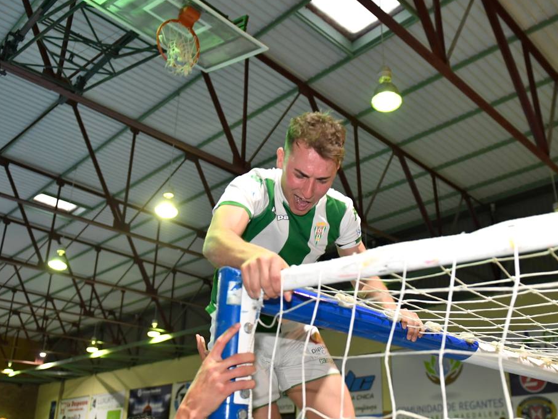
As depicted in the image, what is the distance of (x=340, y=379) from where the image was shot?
105 inches

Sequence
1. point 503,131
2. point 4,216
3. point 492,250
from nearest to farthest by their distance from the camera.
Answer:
point 492,250 < point 503,131 < point 4,216

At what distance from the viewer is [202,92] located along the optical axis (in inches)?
454

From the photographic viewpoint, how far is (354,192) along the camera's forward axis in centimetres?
1468

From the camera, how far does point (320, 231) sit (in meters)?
3.07

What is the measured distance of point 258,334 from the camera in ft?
9.12

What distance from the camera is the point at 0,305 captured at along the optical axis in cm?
2750

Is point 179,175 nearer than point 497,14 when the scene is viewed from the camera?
No

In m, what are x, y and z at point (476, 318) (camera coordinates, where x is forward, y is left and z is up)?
(2.69, -0.98, -0.54)

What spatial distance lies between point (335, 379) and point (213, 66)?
5.65m

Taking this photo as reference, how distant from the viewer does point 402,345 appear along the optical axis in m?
2.60

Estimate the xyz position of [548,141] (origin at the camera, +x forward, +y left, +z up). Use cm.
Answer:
(1017, -507, 129)

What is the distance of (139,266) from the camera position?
16894 millimetres

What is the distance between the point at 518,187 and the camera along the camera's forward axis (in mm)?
13914

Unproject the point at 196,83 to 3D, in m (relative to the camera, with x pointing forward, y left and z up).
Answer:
(11.27, 1.61, 2.49)

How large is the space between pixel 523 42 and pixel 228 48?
524 cm

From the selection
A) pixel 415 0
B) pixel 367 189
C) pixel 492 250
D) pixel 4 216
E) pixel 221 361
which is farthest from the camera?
pixel 4 216

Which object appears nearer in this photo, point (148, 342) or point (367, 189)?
point (367, 189)

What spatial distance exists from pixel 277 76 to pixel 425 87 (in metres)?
2.88

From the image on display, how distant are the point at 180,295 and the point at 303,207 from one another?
72.4 feet

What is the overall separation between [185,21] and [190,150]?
18.2 feet

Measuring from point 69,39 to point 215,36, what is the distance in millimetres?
3658
